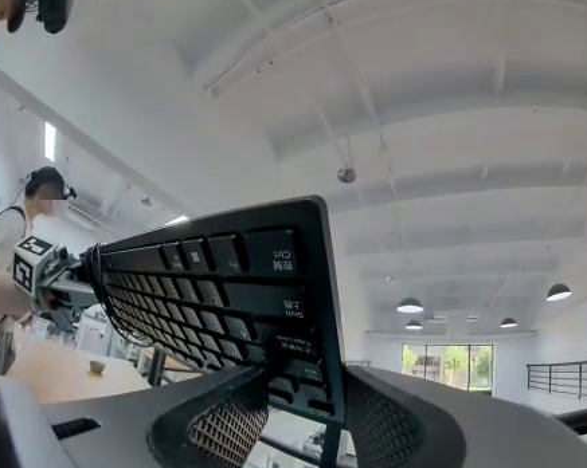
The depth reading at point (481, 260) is 3.50 meters.
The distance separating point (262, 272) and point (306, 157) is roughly 2.93 meters.
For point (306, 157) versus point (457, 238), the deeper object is point (457, 238).
